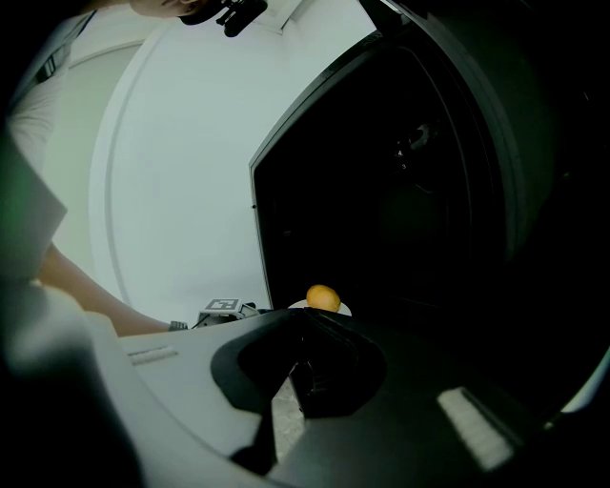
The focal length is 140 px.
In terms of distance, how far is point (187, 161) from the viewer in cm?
40.2

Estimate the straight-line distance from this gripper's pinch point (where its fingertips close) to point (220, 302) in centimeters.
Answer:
18.6

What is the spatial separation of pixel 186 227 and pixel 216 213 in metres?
0.122

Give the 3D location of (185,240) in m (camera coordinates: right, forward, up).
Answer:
(-0.431, 0.428, 0.003)

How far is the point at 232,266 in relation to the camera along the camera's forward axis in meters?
0.529

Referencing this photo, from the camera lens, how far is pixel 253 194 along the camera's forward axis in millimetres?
295

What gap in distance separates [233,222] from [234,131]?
393 mm

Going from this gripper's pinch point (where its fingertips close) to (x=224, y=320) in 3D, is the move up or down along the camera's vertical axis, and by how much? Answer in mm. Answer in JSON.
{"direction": "down", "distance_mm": 70}

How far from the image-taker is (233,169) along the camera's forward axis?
50.0 centimetres

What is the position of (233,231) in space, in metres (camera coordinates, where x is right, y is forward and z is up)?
(-0.282, 0.523, 0.040)

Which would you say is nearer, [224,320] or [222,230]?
[224,320]

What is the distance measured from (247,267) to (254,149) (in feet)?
1.649

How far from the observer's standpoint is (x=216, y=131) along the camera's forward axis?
0.442 meters

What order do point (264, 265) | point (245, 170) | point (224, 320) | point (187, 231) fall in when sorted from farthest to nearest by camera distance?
point (245, 170), point (187, 231), point (264, 265), point (224, 320)

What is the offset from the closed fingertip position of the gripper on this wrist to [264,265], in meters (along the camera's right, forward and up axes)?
(-0.083, 0.198, 0.001)

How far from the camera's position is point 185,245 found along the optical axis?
0.429 metres

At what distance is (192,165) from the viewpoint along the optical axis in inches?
16.30

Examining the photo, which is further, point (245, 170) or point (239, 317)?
point (245, 170)

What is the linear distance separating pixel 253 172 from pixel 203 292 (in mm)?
485

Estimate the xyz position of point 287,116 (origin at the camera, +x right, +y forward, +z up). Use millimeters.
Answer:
(-24, 150, 159)

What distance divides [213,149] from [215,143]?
2.8 centimetres

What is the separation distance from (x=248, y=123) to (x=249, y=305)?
2.330 ft

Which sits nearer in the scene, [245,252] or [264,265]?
[264,265]

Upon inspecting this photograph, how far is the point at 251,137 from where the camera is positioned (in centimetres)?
52.2

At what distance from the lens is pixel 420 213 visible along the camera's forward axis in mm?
278

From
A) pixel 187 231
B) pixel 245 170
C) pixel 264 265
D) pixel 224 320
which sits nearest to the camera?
pixel 224 320
